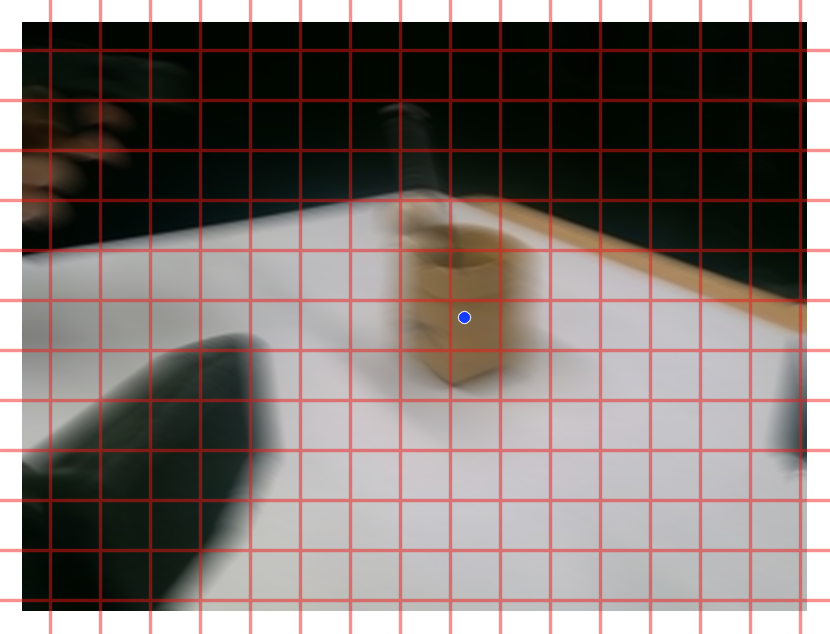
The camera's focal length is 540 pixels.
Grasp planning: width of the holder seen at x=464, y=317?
approximately 0.076 m
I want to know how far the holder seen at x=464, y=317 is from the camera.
approximately 0.298 m
